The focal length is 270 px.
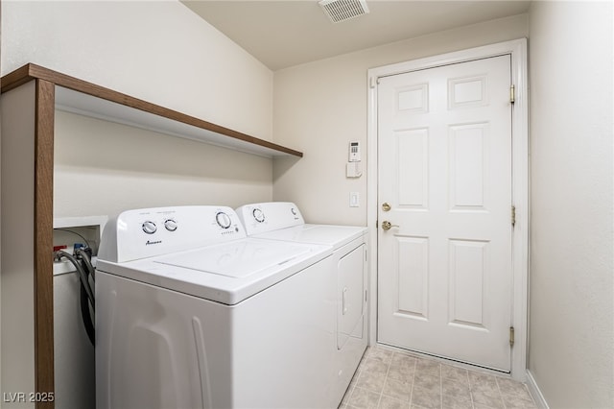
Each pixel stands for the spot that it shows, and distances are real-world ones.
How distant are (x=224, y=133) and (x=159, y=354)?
1.10m

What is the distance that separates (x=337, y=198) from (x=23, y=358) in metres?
1.87

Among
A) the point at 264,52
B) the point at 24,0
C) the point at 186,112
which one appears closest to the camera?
the point at 24,0

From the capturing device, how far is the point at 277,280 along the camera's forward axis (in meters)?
0.89

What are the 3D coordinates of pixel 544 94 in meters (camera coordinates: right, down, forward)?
(1.28, -0.59, 1.46)

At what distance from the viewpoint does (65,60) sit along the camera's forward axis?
1.09m

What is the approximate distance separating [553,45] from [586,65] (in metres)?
0.40

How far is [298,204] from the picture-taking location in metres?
2.39

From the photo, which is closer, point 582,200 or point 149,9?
point 582,200

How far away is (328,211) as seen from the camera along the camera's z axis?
7.44 feet

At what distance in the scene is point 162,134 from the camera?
1.51m

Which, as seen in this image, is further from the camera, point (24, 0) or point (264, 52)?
point (264, 52)

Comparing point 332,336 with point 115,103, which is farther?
point 332,336

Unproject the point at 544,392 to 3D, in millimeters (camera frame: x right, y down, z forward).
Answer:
(1260, 996, 1434)

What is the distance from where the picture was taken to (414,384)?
5.46 ft

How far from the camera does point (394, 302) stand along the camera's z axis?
205 centimetres

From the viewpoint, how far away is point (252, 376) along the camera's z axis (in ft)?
2.56

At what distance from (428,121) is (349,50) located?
0.84 metres

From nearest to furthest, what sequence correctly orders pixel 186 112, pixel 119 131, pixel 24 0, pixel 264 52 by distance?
pixel 24 0, pixel 119 131, pixel 186 112, pixel 264 52

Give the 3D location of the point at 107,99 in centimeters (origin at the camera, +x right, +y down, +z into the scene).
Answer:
(-71, -37, 96)

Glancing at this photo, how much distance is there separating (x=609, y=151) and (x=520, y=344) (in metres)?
1.35

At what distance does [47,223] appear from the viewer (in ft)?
2.57

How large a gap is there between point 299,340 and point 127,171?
1138mm
